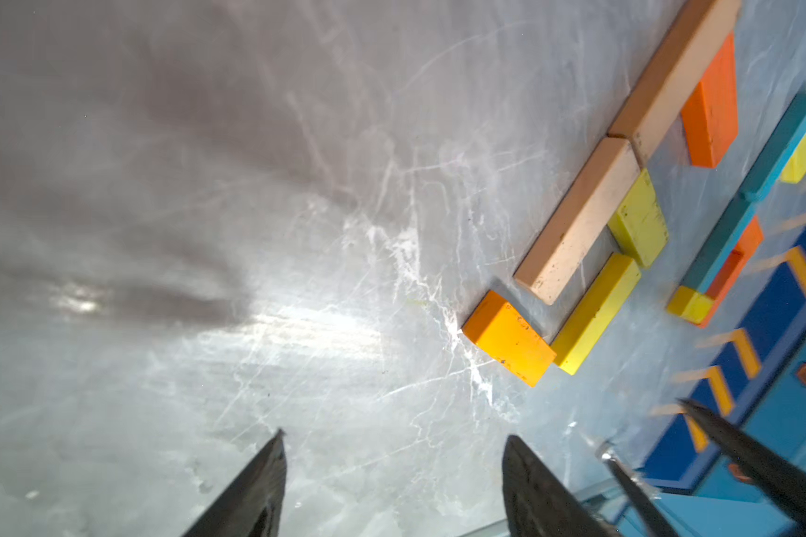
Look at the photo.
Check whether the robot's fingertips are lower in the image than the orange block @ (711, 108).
Yes.
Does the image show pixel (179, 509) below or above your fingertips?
In the image, pixel (179, 509) is below the fingertips.
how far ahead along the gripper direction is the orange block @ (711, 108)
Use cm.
Depth-wise, along the approach, the orange block @ (711, 108) lies in front of the fingers by 15.5 cm.
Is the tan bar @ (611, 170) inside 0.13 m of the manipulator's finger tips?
No.
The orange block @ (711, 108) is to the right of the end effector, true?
Yes.
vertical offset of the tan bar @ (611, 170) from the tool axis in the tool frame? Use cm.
The gripper's vertical error to the tan bar @ (611, 170), expressed in its own frame, is 5.9 cm up.
